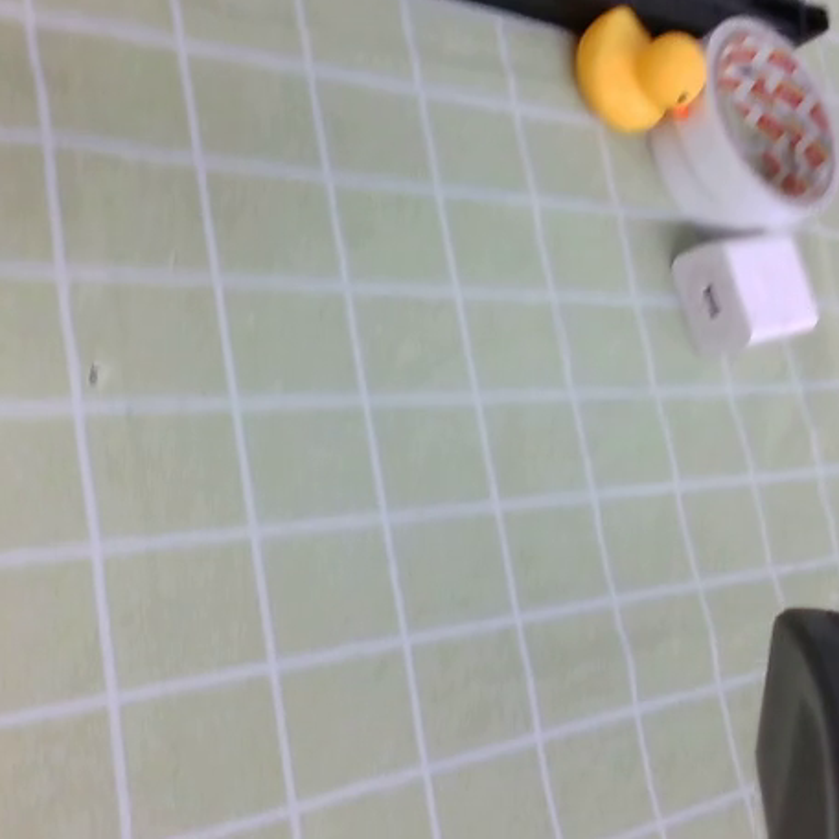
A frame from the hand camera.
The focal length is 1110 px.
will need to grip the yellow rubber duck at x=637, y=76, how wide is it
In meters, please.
0.052 meters

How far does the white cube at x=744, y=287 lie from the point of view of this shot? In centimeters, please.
46.0 centimeters

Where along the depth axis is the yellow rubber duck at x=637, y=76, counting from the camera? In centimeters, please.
46.0 centimeters

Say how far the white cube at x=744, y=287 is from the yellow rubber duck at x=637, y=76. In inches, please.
3.9 inches

